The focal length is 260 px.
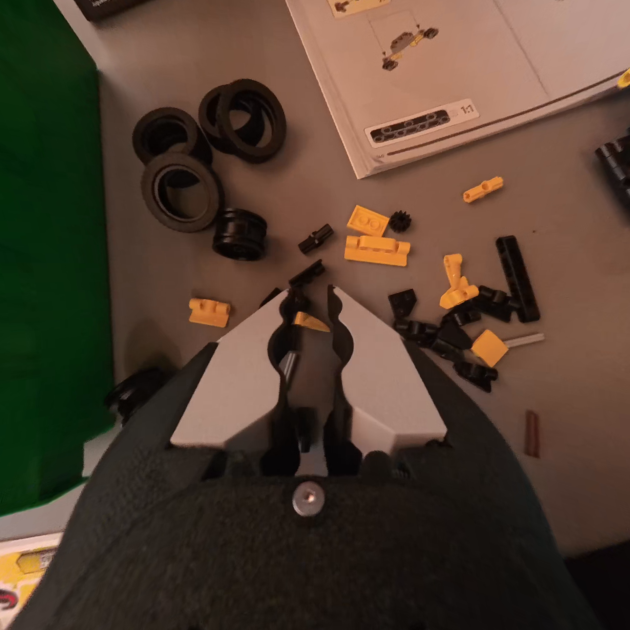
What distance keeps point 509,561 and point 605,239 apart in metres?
0.219

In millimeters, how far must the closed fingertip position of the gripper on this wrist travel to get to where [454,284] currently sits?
88

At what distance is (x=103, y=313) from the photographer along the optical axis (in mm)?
166

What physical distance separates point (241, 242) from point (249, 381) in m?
0.093

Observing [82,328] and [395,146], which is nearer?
[82,328]

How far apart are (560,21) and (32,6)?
330 mm

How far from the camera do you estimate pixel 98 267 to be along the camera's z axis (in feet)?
0.548

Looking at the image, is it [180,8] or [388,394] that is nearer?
[388,394]

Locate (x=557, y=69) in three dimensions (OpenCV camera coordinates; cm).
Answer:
(16.6, -16.8, 18.1)

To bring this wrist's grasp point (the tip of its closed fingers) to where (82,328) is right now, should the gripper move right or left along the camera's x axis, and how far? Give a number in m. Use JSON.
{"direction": "left", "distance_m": 0.129}

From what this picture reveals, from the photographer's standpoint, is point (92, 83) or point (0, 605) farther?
point (92, 83)

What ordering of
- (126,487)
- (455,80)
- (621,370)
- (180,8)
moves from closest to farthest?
(126,487) < (621,370) < (455,80) < (180,8)

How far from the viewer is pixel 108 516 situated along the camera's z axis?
50 mm

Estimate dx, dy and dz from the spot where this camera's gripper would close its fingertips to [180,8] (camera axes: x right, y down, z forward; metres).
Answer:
(-0.105, -0.223, 0.053)

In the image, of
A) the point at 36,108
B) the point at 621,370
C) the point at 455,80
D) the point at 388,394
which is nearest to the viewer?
the point at 388,394

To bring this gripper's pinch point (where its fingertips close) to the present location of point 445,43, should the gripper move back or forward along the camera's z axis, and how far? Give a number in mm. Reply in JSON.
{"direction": "forward", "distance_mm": 36}

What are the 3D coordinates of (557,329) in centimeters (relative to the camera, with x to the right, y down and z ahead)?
(14.9, 0.9, 16.3)

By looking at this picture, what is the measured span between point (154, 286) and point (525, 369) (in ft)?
0.788

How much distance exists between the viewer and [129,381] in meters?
0.139

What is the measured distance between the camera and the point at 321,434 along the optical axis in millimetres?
159

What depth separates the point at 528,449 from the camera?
0.492 feet

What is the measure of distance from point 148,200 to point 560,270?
254 millimetres

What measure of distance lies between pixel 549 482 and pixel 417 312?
12.0cm

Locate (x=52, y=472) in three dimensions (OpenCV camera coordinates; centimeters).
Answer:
(-11.5, 6.9, 11.6)

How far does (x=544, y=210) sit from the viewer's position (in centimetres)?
17.4

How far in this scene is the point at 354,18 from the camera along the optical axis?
0.194 m

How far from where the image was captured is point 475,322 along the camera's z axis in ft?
0.541
